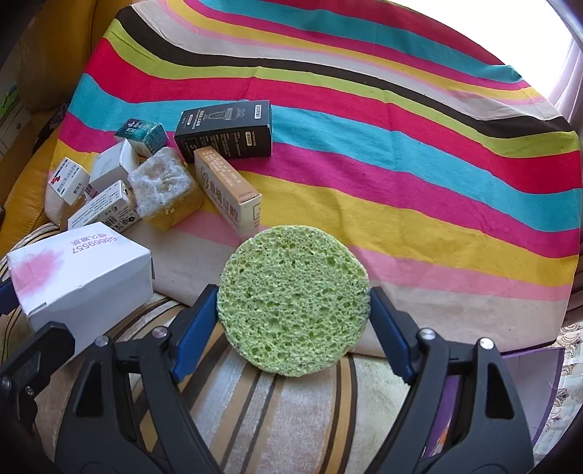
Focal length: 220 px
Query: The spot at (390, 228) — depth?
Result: 17.2 cm
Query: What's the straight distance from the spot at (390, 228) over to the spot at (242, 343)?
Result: 14.0 cm
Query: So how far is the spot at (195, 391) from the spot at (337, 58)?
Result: 46.9 cm
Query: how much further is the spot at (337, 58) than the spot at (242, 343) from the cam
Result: 22.3 cm
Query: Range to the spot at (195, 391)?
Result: 7.6 cm
